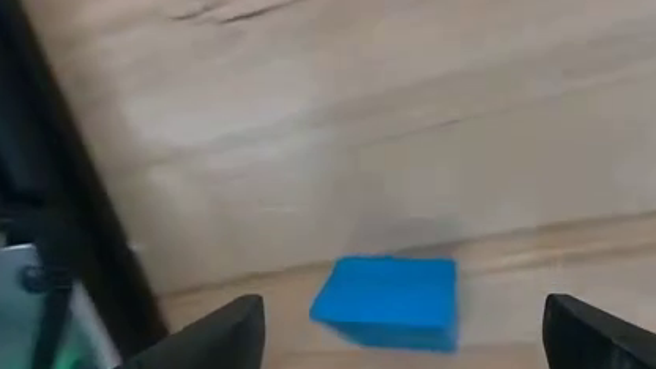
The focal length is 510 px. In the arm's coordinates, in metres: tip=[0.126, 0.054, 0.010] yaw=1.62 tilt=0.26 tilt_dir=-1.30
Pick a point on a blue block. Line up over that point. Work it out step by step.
Blue block: pixel (390, 301)
Where the gripper would land: (410, 320)
Error right in the picture ≈ -0.005 m
Error up in the picture ≈ 0.002 m
Picture right, in the arm's axes = (cos(yaw), sin(yaw)) = (cos(1.62), sin(1.62)) = (-0.049, 0.999)
Picture up, in the arm's axes = (-sin(yaw), cos(yaw)) = (-0.999, -0.049)
Move = error right * picture right + error up * picture up = -0.005 * (-0.049, 0.999) + 0.002 * (-0.999, -0.049) = (-0.002, -0.005) m
Target = tip + move = (0.126, 0.054) + (-0.002, -0.005) = (0.124, 0.049) m
Distance to move = sqrt((-0.002)^2 + (-0.005)^2) = 0.005 m
Lined up to begin with (within 0.02 m)? 0.005 < 0.02, so yes
